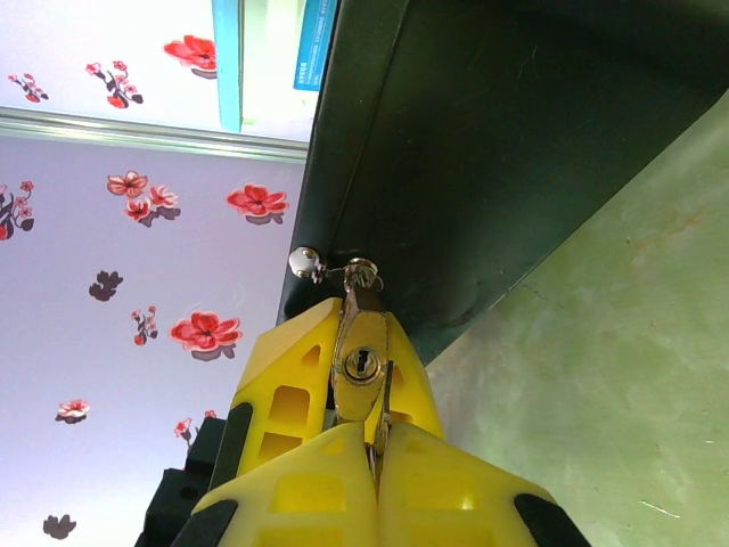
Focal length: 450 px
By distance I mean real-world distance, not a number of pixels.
(1) distance from the spot at pixel x=420, y=17 to the spot at pixel x=632, y=344? No need to be exact. Tell me briefly.
Solution: Straight line: 150 millimetres.
(2) what is distance of the spot at pixel x=650, y=483 to the camera
No need to be exact. Tell me briefly.
Solution: Estimated at 166 millimetres.
(3) How far does the spot at pixel x=638, y=378 lie from the point of view of this shot? No need to be exact. Tell me briefly.
Solution: Somewhere near 173 millimetres.
(4) Which is closer to the camera if you compare the spot at pixel x=308, y=315 and the spot at pixel x=632, y=344? Answer in a sentence.
Solution: The spot at pixel x=308, y=315 is closer to the camera.
(5) The spot at pixel x=420, y=17 is how far from the camera? No need to be exact. Tell me briefly.
Solution: Roughly 98 millimetres from the viewpoint.
